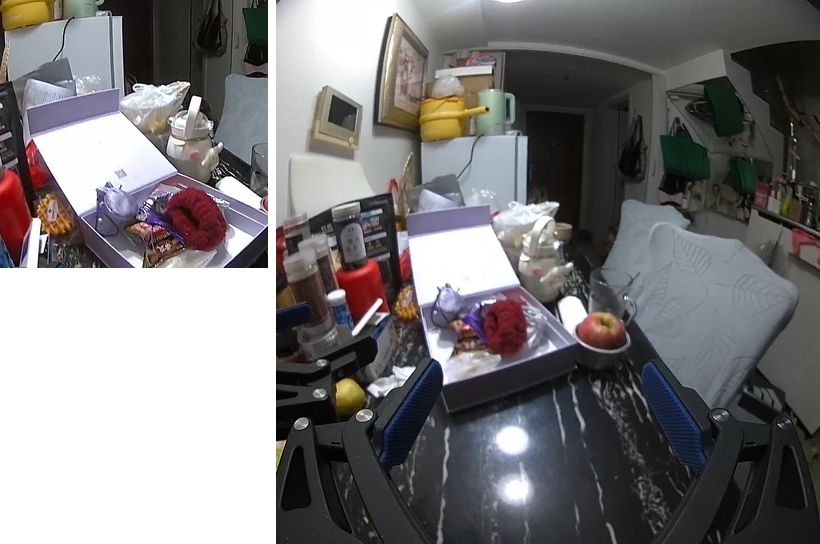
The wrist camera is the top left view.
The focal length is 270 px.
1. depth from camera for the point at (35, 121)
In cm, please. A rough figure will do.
52 cm
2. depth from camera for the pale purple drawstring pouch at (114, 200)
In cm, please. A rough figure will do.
39 cm
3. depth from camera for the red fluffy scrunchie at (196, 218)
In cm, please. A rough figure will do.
36 cm
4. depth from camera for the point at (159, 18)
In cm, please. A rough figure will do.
375 cm
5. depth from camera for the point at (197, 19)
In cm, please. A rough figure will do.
296 cm
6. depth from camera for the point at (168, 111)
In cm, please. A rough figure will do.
64 cm
